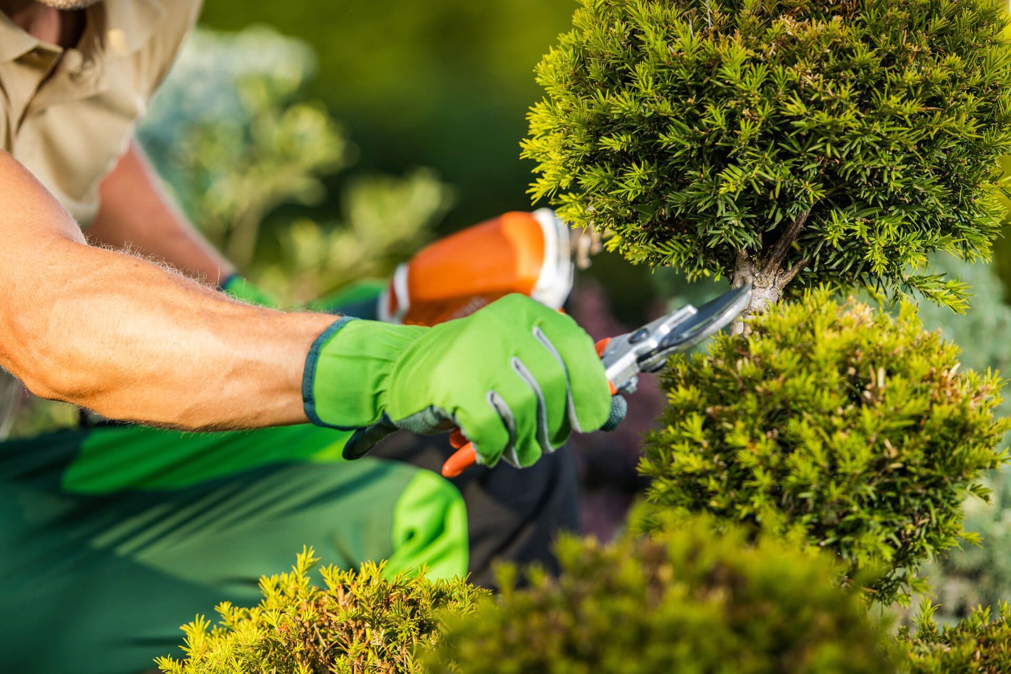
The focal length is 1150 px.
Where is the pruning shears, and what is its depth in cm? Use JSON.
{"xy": [639, 354], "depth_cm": 66.2}
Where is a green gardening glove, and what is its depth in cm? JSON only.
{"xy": [460, 380], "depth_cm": 64.6}
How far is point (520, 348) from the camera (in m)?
0.66
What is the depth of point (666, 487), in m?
0.65
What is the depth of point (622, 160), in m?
0.70
